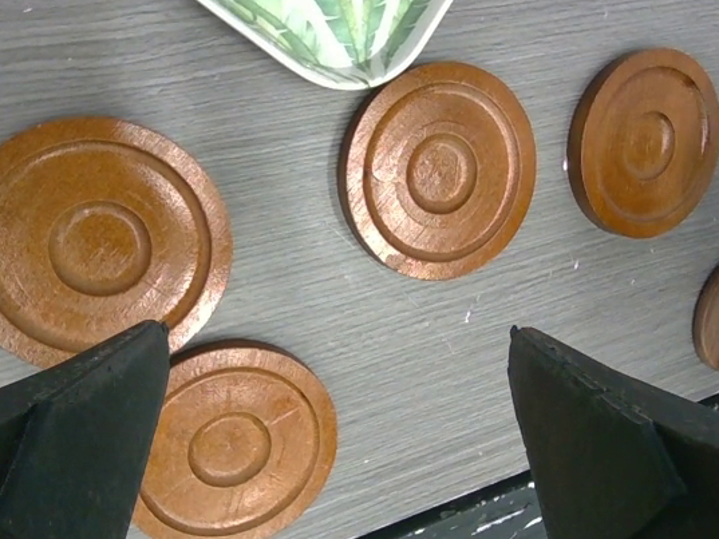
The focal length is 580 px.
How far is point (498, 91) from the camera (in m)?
0.29
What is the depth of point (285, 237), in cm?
27.9
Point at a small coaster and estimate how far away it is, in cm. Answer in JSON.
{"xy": [644, 139], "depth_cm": 33.8}
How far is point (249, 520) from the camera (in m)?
0.29
